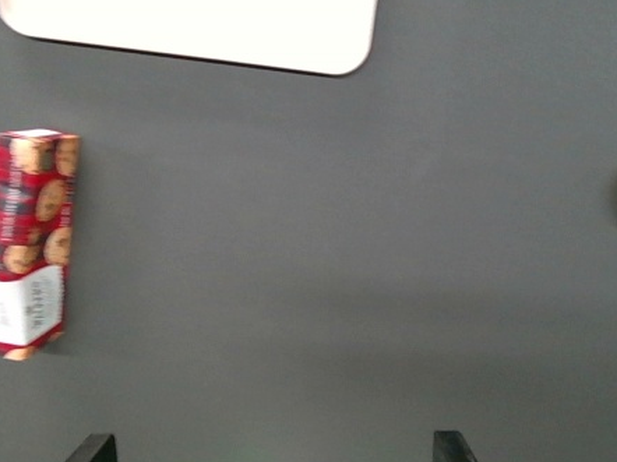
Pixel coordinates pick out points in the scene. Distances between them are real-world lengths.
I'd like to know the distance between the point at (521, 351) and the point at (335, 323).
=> roughly 21.3 cm
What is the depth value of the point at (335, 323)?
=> I'd say 59.4 cm.
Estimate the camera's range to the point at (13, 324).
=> It's roughly 51.7 cm from the lens.
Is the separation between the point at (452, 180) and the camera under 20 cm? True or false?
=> False.
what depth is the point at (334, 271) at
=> It's 58.1 cm away.
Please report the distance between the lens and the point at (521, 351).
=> Roughly 60.2 cm.
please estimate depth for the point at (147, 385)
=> The camera is 60.8 cm from the point at (147, 385).
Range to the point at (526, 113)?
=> That's 54.7 cm.
